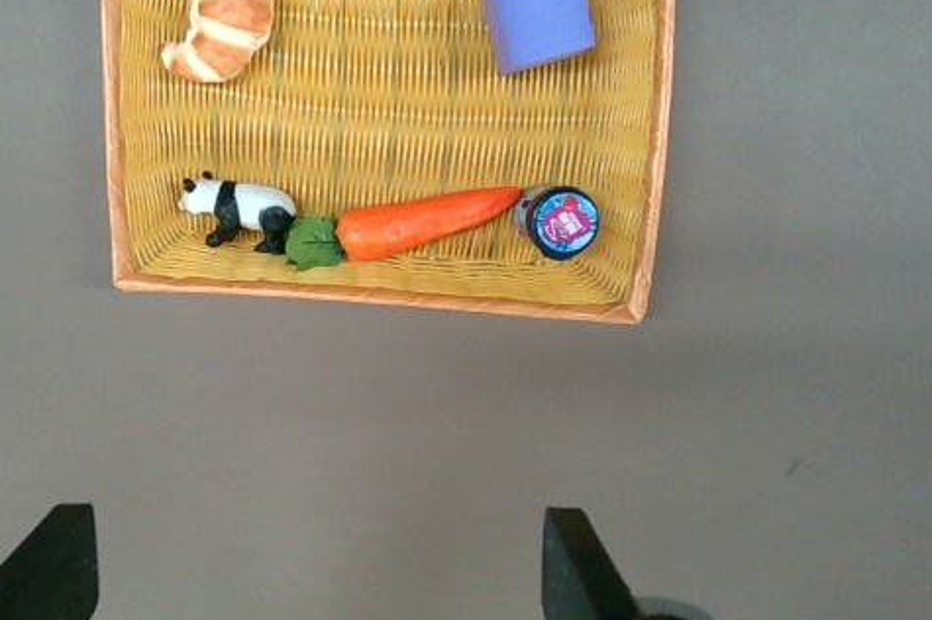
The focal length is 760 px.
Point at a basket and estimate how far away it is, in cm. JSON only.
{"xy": [375, 99], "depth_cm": 59.7}
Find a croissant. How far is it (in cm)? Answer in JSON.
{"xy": [232, 2], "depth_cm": 54.2}
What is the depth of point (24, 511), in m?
0.659
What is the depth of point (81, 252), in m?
0.623
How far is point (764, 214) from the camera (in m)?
0.601
